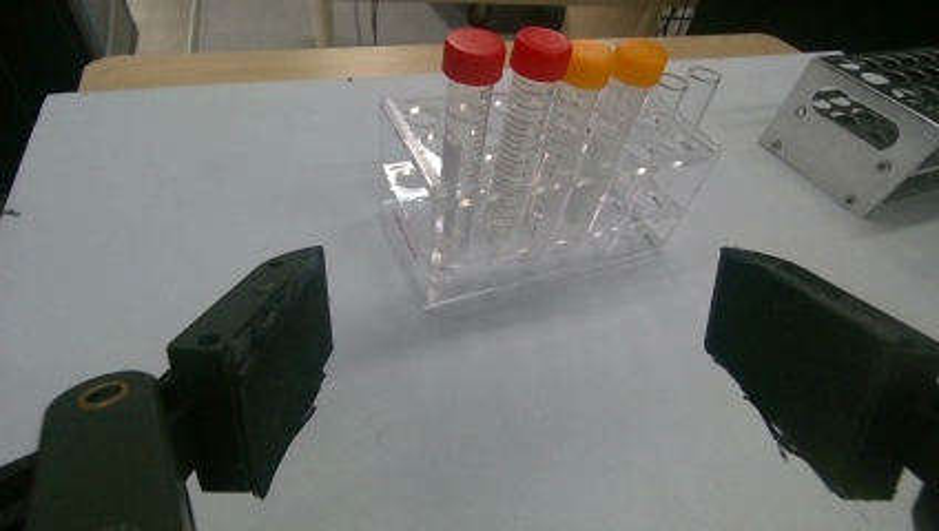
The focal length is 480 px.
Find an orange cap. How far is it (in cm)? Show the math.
Position in the image: (641, 54)
Edges: (617, 61), (663, 66)
Span in pixels = √((663 − 617)² + (66 − 61)²) = 46 px
Real span ≈ 1.8 cm
Distance = focal length × real span ÷ span in pixels = 480 × 1.8 ÷ 46 = 18.8 cm
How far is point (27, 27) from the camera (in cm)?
102.3
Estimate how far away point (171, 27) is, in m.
1.893
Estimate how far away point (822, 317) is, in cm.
7.2
